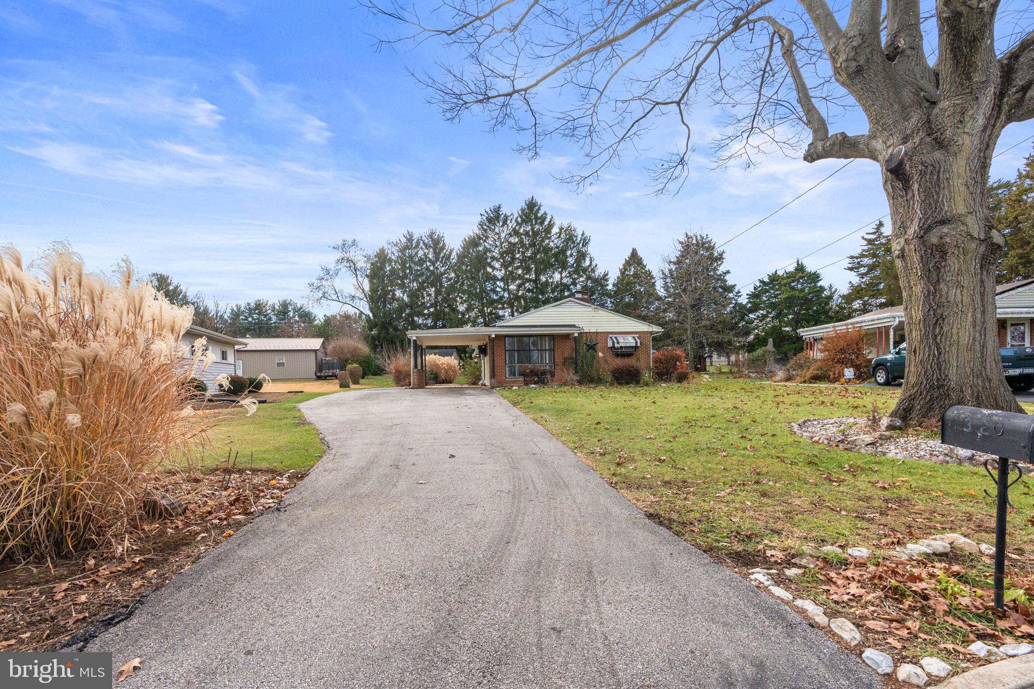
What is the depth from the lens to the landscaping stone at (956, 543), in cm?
344.1
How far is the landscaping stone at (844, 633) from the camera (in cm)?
236.7
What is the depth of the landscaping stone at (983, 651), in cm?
218.4
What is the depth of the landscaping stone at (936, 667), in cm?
207.2
